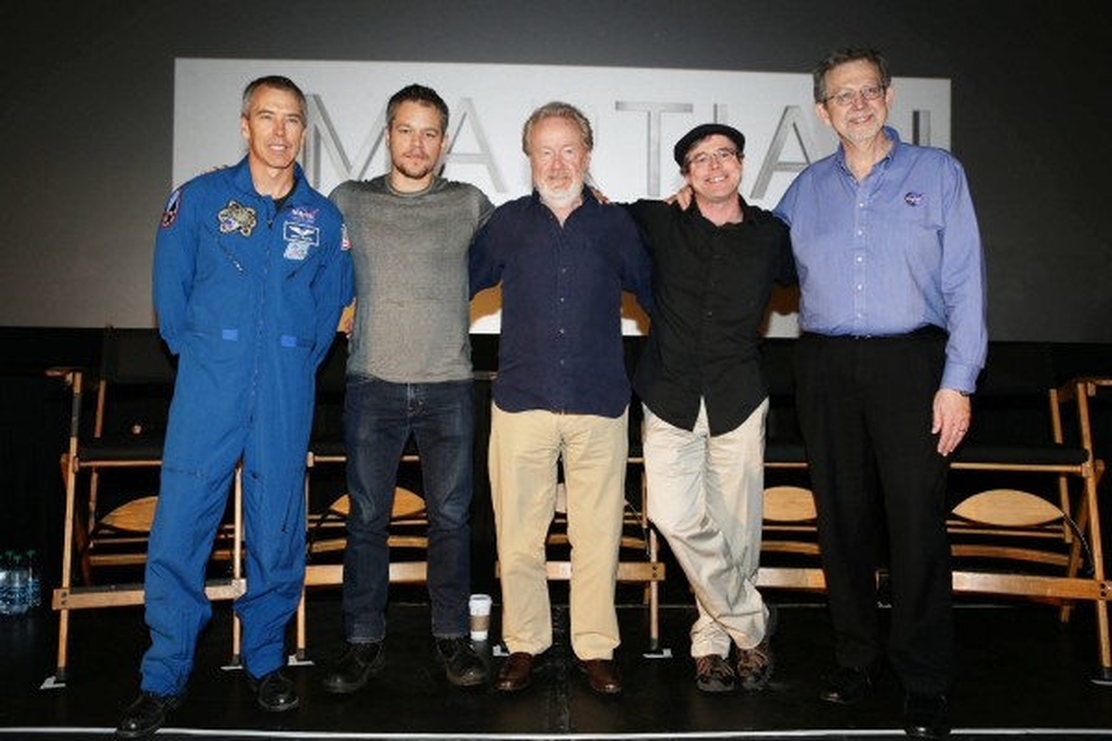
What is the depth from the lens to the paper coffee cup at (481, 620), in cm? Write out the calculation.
Edges: (480, 593), (480, 642)
True size across the line of sight ≈ 19.1 cm
Size in pixels = 642 - 593 = 49 px
Focal length ≈ 890 px
Distance from the camera = focal length × true size / size in pixels = 890 × 19.1 / 49 = 346.9 cm
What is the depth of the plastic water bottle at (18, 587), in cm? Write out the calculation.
Edges: (17, 553), (18, 614)
True size across the line of sight ≈ 28.1 cm
Size in pixels = √((18 - 17)² + (614 - 553)²) = 61 px
Distance from the camera = focal length × true size / size in pixels = 890 × 28.1 / 61 = 410.0 cm
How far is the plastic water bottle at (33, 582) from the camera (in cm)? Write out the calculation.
Edges: (29, 549), (36, 608)
True size across the line of sight ≈ 28.0 cm
Size in pixels = √((36 - 29)² + (608 - 549)²) = 59 px
Distance from the camera = focal length × true size / size in pixels = 890 × 28.0 / 59 = 422.4 cm
